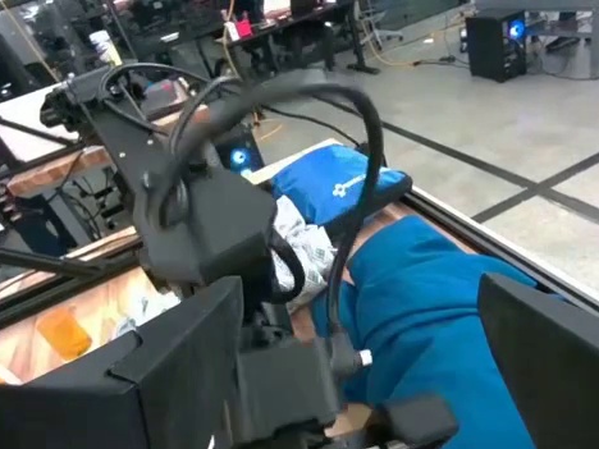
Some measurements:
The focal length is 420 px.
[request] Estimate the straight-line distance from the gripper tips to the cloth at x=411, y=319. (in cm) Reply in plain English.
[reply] Measured from the fingertips, the cloth at x=411, y=319 is 26.4 centimeters away.
